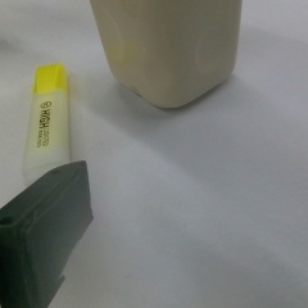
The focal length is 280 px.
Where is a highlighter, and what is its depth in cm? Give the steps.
Location: (49, 116)
Edges: (28, 123), (68, 123)
Apparent size = 68 − 28 = 40 px
Real size ≈ 2.5 cm
Distance from the camera = focal length × real size / apparent size = 280 × 2.5 / 40 = 17.5 cm
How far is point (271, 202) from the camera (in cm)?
14.9
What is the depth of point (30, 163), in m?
0.157
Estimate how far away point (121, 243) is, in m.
0.138
